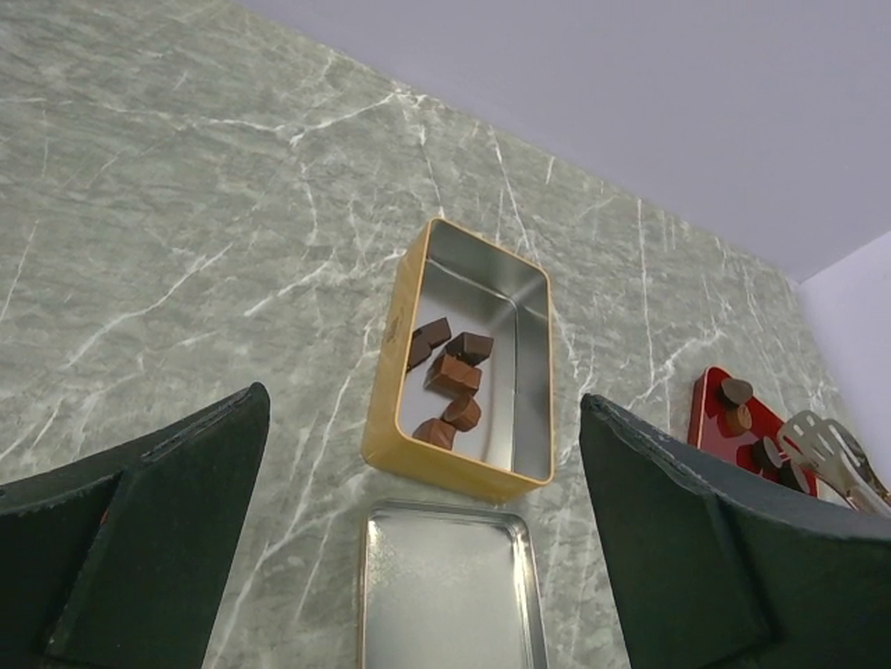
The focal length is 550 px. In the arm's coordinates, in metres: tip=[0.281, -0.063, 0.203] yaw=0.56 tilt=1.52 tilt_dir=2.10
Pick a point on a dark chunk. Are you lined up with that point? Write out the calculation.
Dark chunk: at (468, 347)
Where the gripper would land, going straight down: (250, 557)
Gap right in the image ≈ 0.118 m
Gap up in the image ≈ 0.156 m
Image right, in the arm's axes = (cos(yaw), sin(yaw)) = (cos(0.56), sin(0.56)) = (0.847, 0.531)
Image up, in the arm's axes = (-sin(yaw), cos(yaw)) = (-0.531, 0.847)
Move = gap right * image right + gap up * image up = 0.118 * (0.847, 0.531) + 0.156 * (-0.531, 0.847) = (0.017, 0.195) m
Target = tip + move = (0.281, -0.063) + (0.017, 0.195) = (0.298, 0.132) m
Length of the move = sqrt(0.017^2 + 0.195^2) = 0.196 m
Lined up (within 0.02 m)? 0.196 >= 0.02, so no
